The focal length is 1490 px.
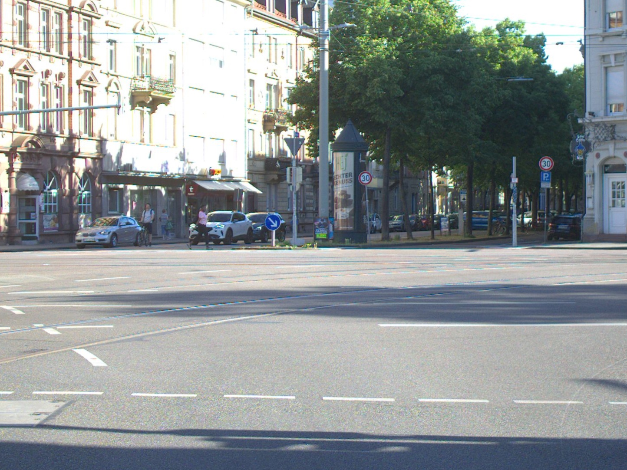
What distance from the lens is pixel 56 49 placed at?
233 ft

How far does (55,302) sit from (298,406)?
415 inches

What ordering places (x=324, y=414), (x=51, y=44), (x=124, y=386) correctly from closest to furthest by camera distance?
(x=324, y=414)
(x=124, y=386)
(x=51, y=44)

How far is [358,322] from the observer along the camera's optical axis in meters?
17.4

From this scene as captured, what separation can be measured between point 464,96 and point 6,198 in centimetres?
2131

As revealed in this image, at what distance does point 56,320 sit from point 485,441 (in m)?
9.15

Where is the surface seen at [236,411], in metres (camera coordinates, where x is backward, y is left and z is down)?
(-10.21, 0.53, 1.20)

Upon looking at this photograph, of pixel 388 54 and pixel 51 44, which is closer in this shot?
pixel 388 54

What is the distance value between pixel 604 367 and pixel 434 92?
56.5m

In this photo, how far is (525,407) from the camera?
35.4ft

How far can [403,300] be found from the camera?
67.7 ft

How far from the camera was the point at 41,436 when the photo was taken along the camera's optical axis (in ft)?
29.5

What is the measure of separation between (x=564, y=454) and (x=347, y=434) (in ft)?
4.54

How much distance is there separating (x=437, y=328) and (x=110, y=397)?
6.58 metres

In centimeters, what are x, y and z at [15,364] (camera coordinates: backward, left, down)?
(-1287, 257, 111)

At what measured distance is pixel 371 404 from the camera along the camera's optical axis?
10.7 metres

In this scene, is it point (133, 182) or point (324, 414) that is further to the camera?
point (133, 182)

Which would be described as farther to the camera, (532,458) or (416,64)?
(416,64)

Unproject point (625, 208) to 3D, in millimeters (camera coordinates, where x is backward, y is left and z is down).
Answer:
(-59094, -12409, -1052)

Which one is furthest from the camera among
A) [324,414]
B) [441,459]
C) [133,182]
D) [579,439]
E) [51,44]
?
[133,182]

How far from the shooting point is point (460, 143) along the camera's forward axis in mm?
79722

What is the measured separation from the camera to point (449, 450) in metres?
8.87

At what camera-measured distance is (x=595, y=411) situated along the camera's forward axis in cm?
1053
